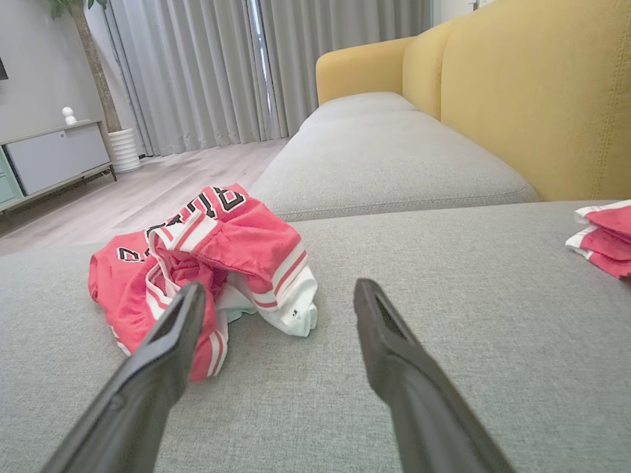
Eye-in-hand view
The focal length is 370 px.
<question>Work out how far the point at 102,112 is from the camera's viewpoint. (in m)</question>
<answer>around 3.40 meters</answer>
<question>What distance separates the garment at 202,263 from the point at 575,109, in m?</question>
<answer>around 0.63 meters</answer>
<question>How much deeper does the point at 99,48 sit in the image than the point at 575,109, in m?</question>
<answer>around 2.68 meters</answer>
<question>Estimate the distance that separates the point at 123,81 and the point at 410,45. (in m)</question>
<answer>around 2.98 meters</answer>
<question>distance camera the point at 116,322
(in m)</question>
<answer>around 0.24 meters</answer>
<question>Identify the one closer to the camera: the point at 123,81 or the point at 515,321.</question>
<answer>the point at 515,321</answer>
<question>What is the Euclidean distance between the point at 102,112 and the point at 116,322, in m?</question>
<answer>around 3.90 meters</answer>
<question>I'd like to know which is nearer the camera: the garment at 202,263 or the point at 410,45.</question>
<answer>the garment at 202,263</answer>
